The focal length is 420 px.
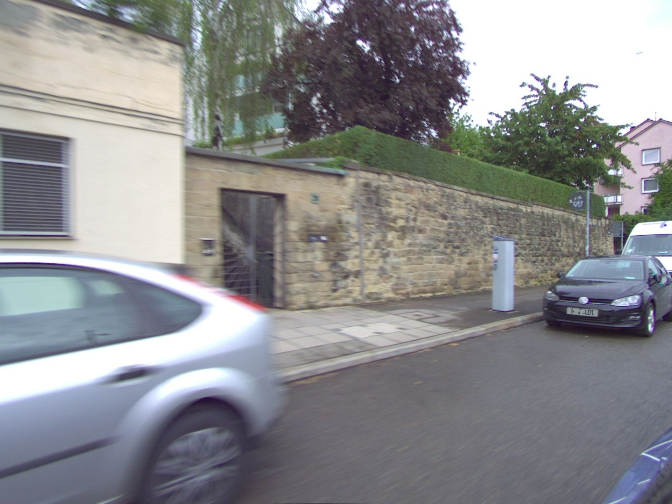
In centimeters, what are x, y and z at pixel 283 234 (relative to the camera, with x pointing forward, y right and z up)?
(867, -109, 36)

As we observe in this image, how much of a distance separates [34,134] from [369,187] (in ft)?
22.3

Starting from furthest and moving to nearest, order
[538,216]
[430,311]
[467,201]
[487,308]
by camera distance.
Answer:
[538,216]
[467,201]
[487,308]
[430,311]

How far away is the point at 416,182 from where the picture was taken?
11506 millimetres

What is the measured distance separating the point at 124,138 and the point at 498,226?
11952 millimetres

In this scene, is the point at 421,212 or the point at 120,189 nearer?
the point at 120,189

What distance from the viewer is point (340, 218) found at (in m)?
9.48

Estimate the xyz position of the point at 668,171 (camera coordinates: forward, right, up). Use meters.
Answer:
(42.19, 32.67, 7.66)

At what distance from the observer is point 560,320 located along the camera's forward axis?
842 centimetres

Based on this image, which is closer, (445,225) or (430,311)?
(430,311)

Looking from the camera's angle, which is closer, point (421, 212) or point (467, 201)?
point (421, 212)

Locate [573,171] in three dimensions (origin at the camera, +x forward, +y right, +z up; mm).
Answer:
(20779, 11562, 3776)

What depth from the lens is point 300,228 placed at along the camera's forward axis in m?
8.71

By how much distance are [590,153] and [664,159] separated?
29.8 metres

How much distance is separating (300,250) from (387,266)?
107 inches

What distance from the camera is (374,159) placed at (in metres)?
10.8

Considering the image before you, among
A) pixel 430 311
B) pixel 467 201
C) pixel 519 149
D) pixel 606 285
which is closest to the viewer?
pixel 606 285

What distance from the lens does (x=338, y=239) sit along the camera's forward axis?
9.39 metres

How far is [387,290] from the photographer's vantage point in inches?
409

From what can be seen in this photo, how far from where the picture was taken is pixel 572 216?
19.0 m

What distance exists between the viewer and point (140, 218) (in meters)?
6.42

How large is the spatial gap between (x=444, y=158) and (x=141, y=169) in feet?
30.3

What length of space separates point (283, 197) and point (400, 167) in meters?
4.14
